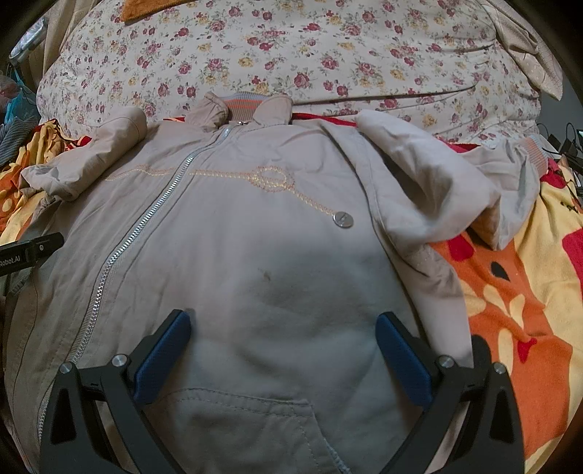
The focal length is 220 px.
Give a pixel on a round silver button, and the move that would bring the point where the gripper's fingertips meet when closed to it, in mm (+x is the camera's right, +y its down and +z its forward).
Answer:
[343,219], offset (42, -57, 24)

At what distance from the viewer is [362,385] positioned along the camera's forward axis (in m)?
0.084

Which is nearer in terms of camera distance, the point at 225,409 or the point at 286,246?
the point at 225,409

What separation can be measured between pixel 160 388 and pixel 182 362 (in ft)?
0.072

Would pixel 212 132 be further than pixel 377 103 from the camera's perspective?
No

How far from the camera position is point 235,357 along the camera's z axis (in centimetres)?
9.1

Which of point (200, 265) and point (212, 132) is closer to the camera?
point (200, 265)

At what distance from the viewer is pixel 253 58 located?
0.912 feet

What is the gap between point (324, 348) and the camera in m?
0.096

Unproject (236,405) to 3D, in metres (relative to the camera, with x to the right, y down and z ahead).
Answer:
(-0.019, 0.066, 0.077)

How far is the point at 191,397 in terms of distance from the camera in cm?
7.6

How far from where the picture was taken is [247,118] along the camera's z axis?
0.296 m

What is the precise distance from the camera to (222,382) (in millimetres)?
83

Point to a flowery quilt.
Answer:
[328,54]

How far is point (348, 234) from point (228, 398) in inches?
4.71

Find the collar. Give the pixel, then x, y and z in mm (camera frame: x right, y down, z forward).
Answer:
(247, 108), at (-53, -218, 296)

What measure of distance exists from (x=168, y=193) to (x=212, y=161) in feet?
0.189

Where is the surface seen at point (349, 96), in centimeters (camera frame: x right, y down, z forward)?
(10.9, -24.6, 28.7)

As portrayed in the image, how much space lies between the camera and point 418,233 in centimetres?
9.9

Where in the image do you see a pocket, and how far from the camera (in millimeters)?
(247, 431), 70 millimeters

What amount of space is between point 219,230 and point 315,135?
0.539 ft
